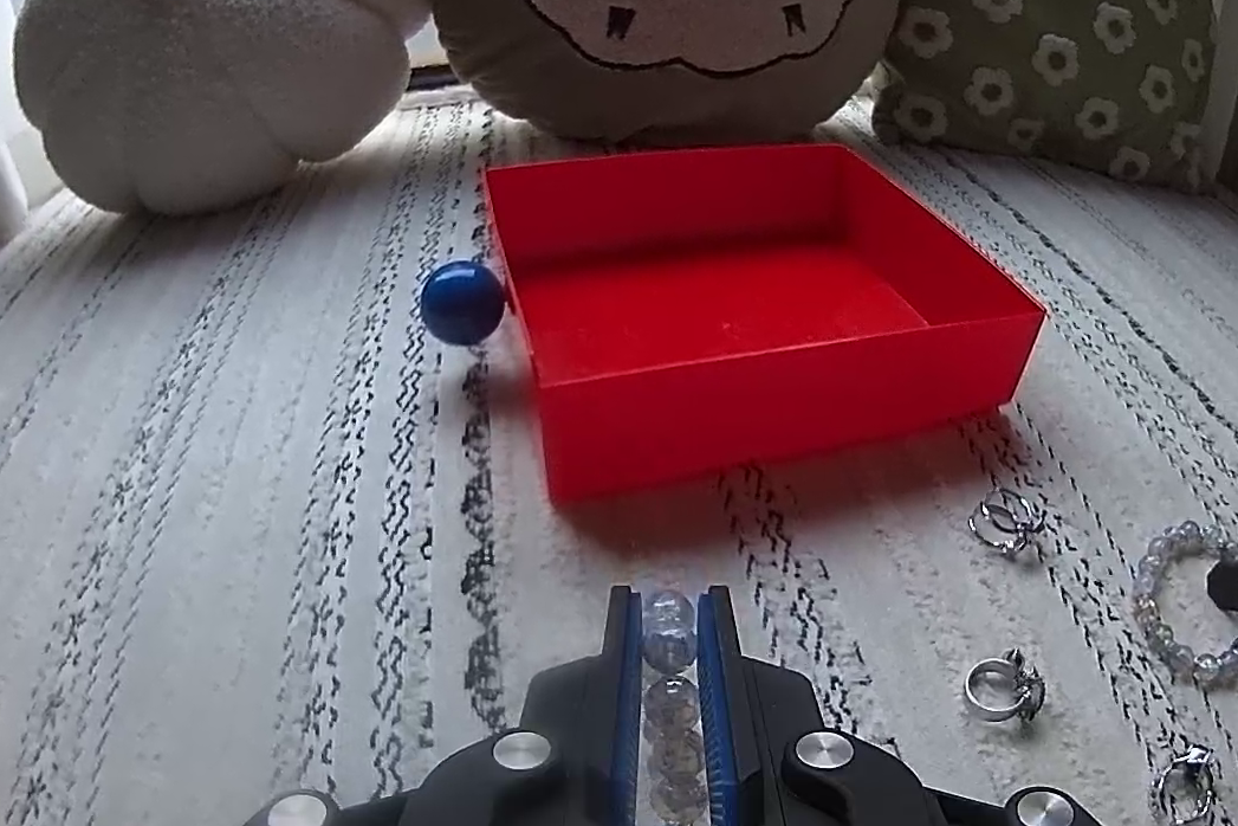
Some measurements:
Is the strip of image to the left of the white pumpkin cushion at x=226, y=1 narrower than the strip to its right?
yes
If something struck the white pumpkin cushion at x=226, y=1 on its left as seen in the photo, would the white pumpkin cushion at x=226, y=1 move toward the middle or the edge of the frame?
the middle
